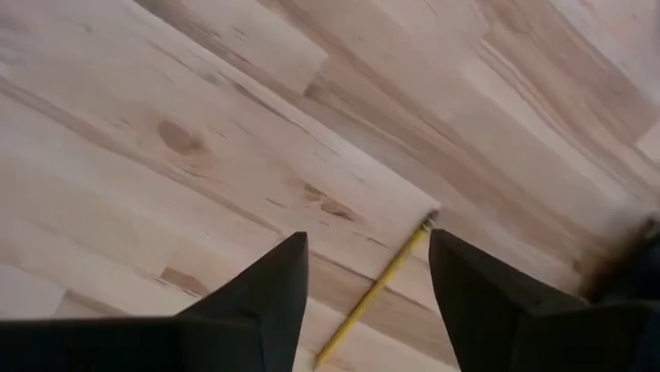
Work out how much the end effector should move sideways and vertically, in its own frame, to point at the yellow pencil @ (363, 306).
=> 13 mm to the right, then 150 mm down
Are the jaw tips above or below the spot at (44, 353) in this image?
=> above
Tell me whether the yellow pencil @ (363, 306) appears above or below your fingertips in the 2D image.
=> below
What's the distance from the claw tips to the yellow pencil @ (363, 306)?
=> 210 mm
